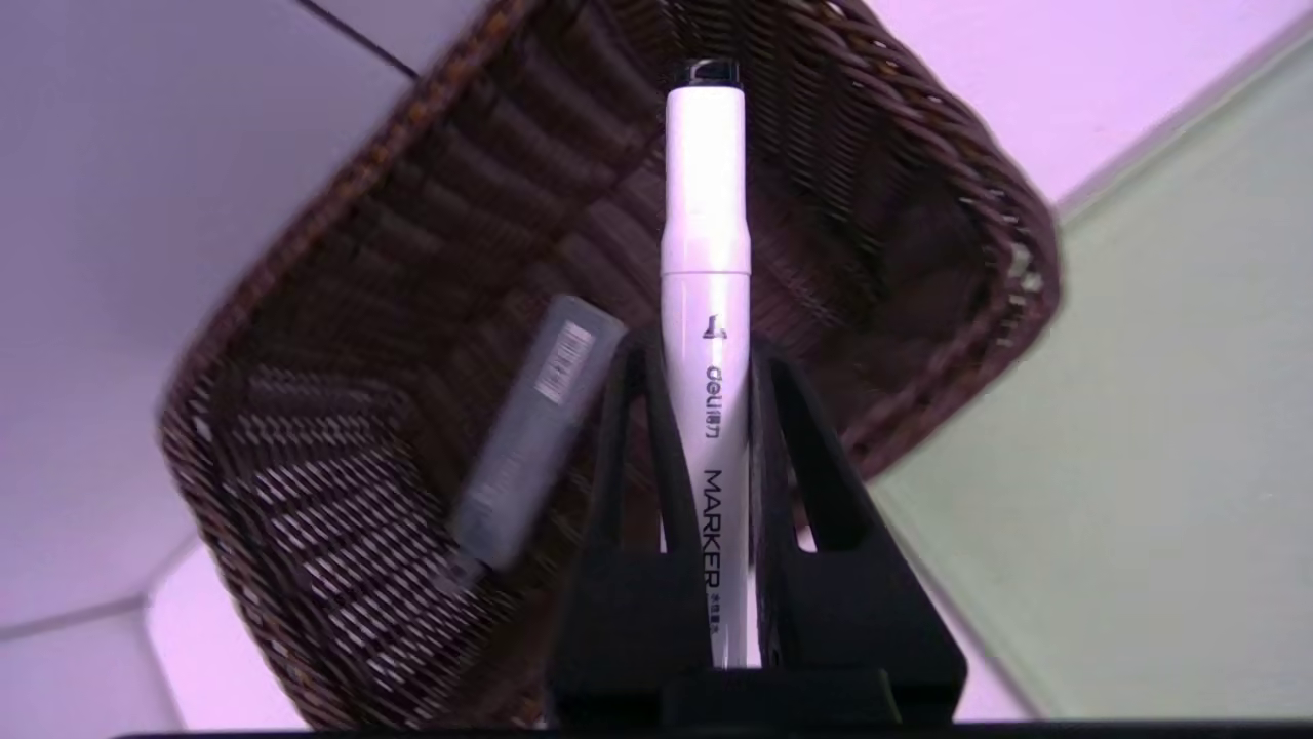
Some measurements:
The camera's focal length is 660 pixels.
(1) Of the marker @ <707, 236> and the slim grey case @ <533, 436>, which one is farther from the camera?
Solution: slim grey case
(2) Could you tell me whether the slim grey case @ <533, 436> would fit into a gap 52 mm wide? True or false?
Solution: true
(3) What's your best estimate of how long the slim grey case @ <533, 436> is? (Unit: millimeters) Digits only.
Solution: 148
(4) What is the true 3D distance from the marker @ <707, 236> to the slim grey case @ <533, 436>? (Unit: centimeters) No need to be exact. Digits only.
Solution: 19
